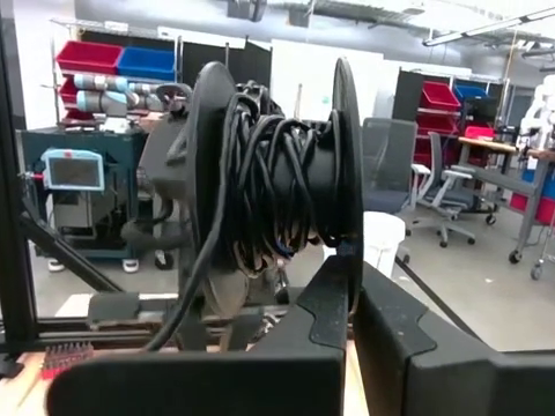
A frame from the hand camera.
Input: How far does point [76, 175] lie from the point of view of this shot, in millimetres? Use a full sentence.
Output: From the lens, point [76, 175] is about 2245 mm away.
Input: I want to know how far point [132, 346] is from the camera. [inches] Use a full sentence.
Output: From where the picture was taken, point [132, 346] is about 26.1 in away.
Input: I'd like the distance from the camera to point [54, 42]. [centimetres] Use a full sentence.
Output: Along the camera's viewing axis, point [54, 42] is 364.5 cm out.
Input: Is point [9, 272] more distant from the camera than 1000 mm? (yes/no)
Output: no
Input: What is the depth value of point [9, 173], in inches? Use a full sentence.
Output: The distance from the camera to point [9, 173] is 22.3 in.
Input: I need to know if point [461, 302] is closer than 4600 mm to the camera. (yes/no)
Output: yes
